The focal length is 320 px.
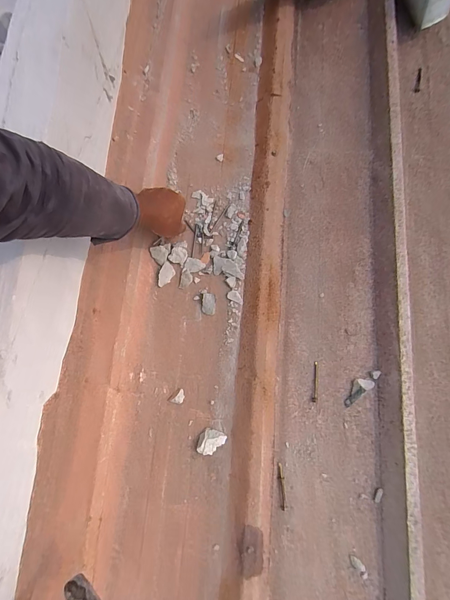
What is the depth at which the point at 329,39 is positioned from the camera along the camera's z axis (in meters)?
0.785

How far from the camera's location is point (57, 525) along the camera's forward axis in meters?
0.490

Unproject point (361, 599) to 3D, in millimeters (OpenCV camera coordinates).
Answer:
(219, 483, 548)

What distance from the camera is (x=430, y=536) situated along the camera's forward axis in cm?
56.7

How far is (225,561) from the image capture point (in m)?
0.553

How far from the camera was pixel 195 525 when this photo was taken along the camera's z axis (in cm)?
56.6

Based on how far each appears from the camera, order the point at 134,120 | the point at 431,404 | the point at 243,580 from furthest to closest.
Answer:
the point at 134,120, the point at 431,404, the point at 243,580

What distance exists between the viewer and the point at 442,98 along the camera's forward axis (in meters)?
0.744

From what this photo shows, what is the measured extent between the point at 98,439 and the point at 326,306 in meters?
0.484

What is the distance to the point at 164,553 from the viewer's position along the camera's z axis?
56.0cm

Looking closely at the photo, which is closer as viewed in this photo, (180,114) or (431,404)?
(431,404)

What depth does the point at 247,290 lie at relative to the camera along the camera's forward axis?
25.59 inches

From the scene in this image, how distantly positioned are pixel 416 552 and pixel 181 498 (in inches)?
14.97

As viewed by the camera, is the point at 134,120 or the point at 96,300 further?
the point at 134,120

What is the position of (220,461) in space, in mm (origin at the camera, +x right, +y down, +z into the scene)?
(-10, 289, 590)

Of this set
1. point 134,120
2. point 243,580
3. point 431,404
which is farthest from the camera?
point 134,120

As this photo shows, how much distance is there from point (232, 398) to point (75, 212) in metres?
0.426

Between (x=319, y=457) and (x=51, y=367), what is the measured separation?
476 mm

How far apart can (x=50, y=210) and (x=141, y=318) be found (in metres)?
0.337

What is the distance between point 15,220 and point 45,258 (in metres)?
0.164

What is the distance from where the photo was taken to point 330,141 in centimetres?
74.4

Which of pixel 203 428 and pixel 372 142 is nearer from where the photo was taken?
pixel 203 428

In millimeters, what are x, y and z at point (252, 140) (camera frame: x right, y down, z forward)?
(63, -367, 738)
